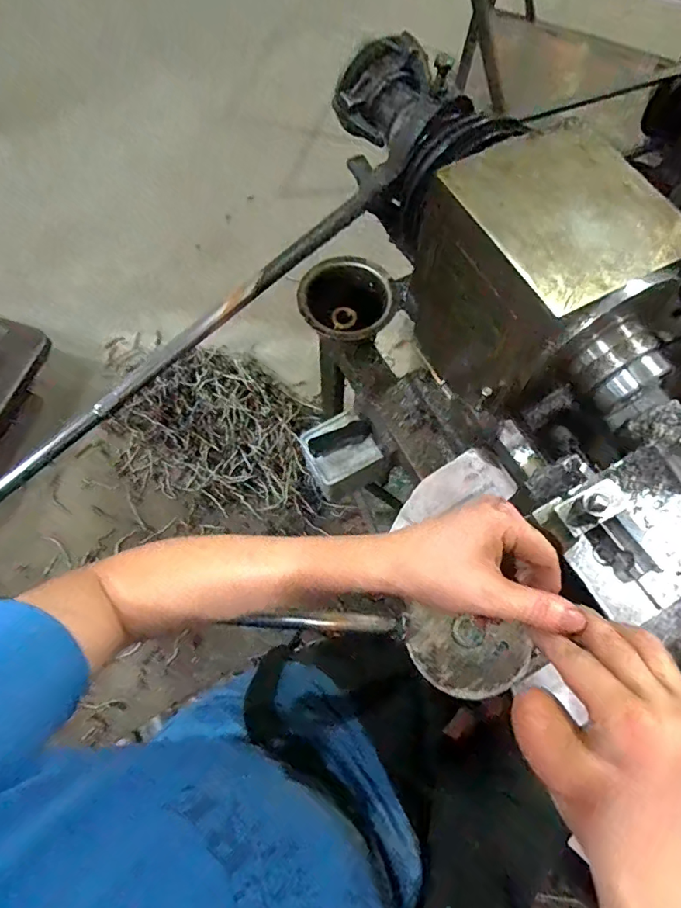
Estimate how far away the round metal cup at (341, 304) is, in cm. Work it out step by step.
Edge pixels: (296, 299), (399, 299)
Physical span ~ 14.2 cm
Span in the image = 399 - 296 = 103 px
Focal length ~ 500 px
Distance from the camera = focal length * physical span / span in the image = 500 * 14.2 / 103 = 68.9 cm
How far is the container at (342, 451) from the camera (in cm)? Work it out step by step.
Edge pixels: (328, 419), (361, 489)
Physical span ~ 10.9 cm
Span in the image = sqrt((361 - 328)**2 + (489 - 419)**2) = 77 px
Distance from the camera = focal length * physical span / span in the image = 500 * 10.9 / 77 = 70.8 cm
